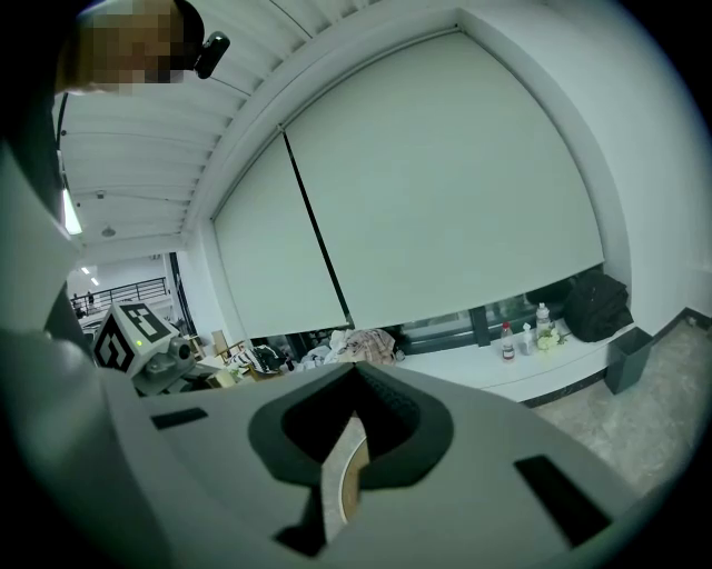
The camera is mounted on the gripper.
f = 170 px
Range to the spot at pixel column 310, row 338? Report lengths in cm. around 186.6 centimetres
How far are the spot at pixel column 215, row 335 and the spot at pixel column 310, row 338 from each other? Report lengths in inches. around 73.7 inches
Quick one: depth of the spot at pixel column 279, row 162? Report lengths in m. around 1.238 metres
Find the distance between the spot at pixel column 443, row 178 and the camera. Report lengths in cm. around 76.5 centimetres
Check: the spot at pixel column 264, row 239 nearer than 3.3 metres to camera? yes
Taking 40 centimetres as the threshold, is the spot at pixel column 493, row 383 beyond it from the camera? yes
